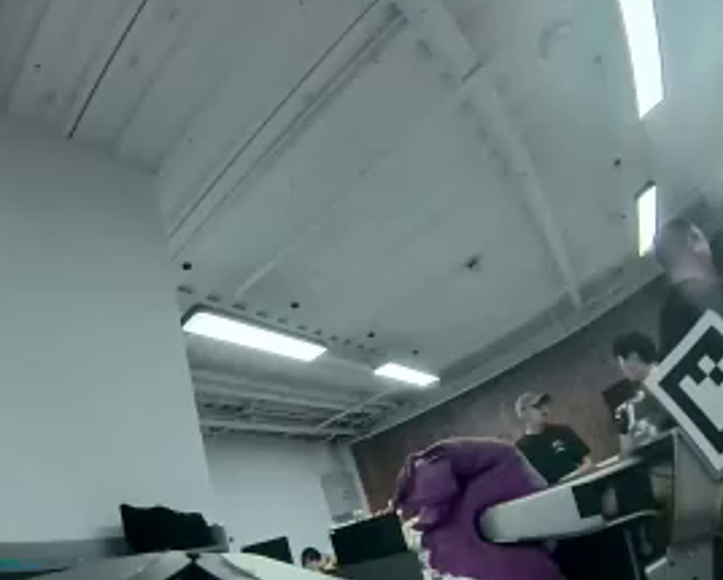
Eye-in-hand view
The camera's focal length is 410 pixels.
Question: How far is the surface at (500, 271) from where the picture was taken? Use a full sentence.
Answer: Looking through the camera, the surface at (500, 271) is about 4.02 metres away.

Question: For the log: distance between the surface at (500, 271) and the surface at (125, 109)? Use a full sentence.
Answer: The Euclidean distance from the surface at (500, 271) to the surface at (125, 109) measures 3.43 metres.

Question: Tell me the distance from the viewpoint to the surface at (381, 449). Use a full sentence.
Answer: The z-distance from the camera to the surface at (381, 449) is 5.63 metres.

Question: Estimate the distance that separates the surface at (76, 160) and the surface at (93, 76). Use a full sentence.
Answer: The Euclidean distance from the surface at (76, 160) to the surface at (93, 76) measures 0.35 metres.

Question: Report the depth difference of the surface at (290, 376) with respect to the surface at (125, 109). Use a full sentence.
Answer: From the viewpoint, the surface at (290, 376) is farther than the surface at (125, 109) by approximately 2.64 metres.

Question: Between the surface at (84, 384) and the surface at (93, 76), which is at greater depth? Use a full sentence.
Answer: Checking the surface at (84, 384) against the surface at (93, 76), the farther from the camera turns out to be the surface at (93, 76).

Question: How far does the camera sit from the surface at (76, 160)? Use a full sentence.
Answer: Measured from the camera, the surface at (76, 160) is 1.35 metres away.

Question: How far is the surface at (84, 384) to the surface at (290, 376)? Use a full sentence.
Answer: In the real scene, the surface at (84, 384) and the surface at (290, 376) are separated by 3.32 metres, point to point.

